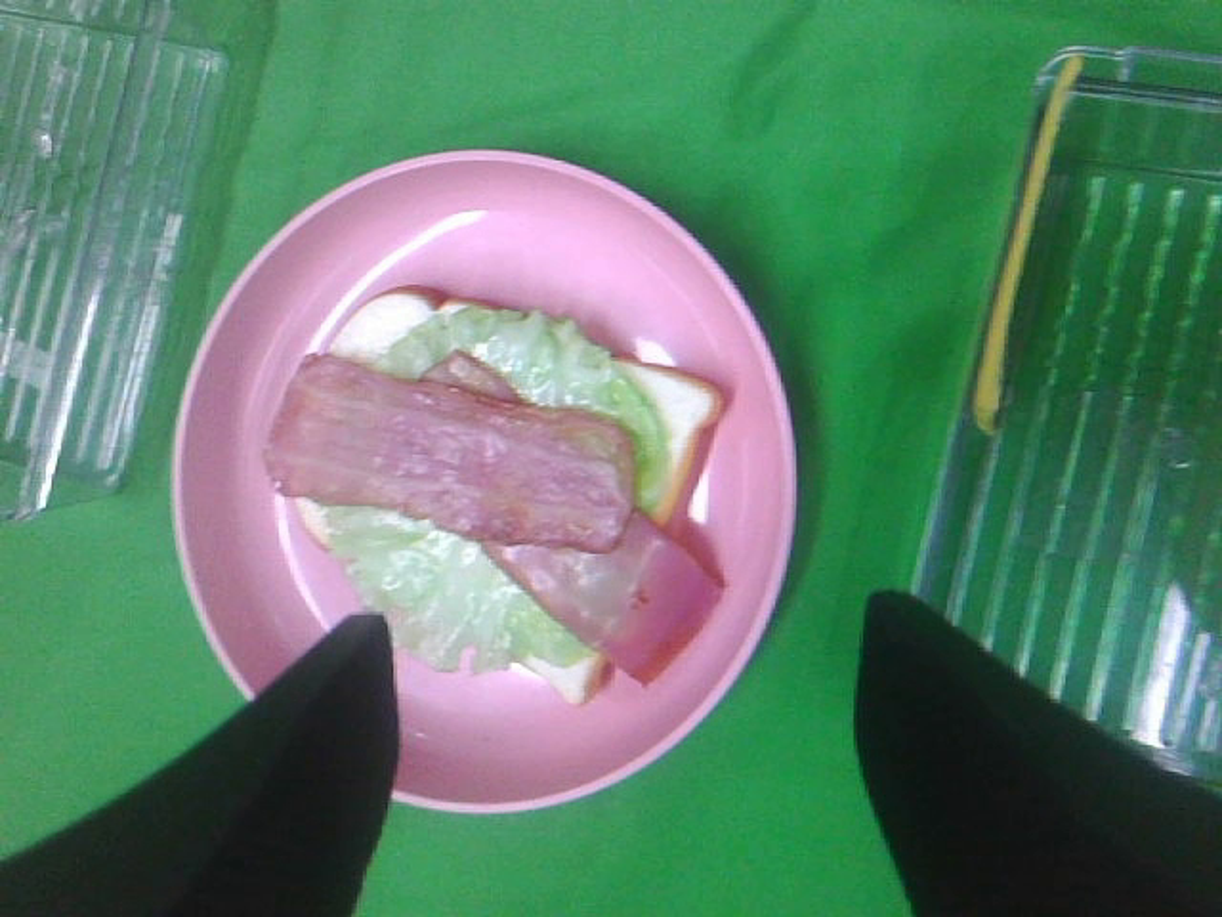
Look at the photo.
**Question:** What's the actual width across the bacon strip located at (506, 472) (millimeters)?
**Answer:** 44 mm

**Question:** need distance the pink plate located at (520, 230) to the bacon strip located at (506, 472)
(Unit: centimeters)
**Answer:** 8.7 cm

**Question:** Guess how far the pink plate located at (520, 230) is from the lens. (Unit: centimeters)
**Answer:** 32.9 cm

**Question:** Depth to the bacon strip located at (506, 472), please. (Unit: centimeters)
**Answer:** 29.9 cm

